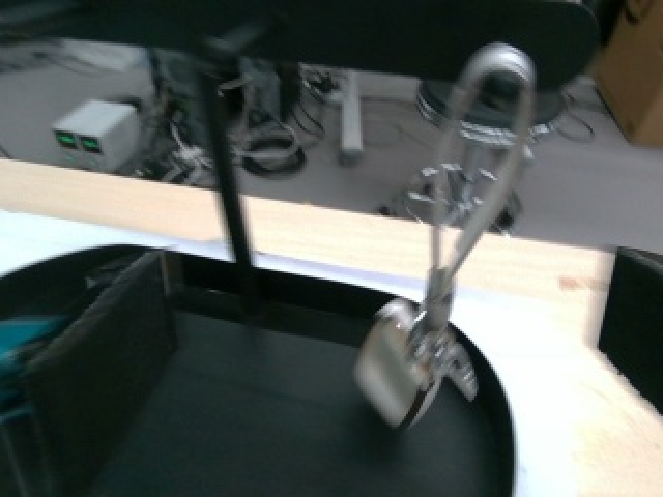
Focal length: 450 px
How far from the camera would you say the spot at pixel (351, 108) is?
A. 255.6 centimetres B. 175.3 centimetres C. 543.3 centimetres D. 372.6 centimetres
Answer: B
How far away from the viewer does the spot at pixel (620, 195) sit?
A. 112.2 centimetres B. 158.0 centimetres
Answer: B
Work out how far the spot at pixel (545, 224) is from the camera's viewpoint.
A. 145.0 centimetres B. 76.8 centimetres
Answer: A
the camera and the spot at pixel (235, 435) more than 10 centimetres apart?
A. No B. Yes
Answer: B
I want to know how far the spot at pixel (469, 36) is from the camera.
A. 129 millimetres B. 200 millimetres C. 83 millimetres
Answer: A
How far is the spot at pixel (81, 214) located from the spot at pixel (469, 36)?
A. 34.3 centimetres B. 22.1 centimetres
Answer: A
